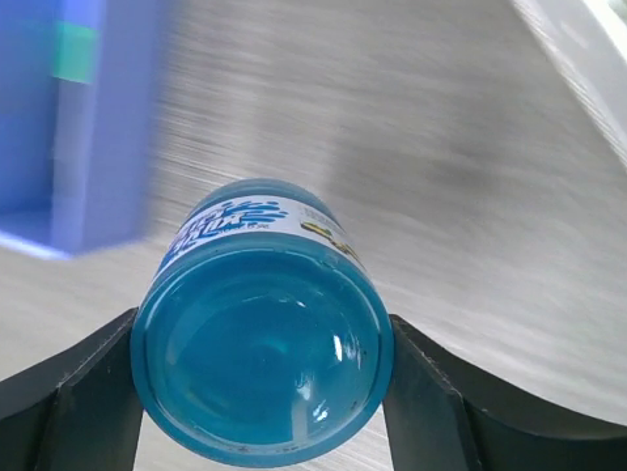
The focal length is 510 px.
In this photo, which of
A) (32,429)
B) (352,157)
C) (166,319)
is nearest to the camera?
(32,429)

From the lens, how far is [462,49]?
252 millimetres

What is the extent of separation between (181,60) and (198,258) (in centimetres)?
22.3

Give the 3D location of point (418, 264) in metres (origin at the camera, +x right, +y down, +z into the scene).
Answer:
(0.054, 0.016, 0.271)

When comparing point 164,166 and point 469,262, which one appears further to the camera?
point 164,166

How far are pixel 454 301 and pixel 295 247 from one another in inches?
6.75

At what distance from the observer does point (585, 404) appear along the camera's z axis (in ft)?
0.823

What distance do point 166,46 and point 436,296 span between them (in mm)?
212

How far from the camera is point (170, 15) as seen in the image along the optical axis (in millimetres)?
302

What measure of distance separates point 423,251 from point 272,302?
16.6 centimetres

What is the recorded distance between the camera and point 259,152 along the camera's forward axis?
293 mm

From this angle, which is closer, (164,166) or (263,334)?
(263,334)

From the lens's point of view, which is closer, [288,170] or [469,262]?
[469,262]

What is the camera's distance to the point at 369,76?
0.880ft

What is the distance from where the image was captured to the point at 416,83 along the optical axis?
0.857 feet

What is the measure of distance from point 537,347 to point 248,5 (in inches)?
9.24

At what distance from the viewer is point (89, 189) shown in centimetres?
26.3

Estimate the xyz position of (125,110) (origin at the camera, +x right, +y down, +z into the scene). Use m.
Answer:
(-0.104, -0.069, 0.279)

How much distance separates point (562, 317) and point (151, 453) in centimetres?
27.6

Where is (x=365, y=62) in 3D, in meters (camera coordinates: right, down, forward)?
(0.026, -0.088, 0.268)

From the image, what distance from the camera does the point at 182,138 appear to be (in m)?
0.309

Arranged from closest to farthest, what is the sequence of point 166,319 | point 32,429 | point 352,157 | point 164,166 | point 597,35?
point 32,429
point 166,319
point 597,35
point 352,157
point 164,166

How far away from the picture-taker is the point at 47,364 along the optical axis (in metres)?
0.094
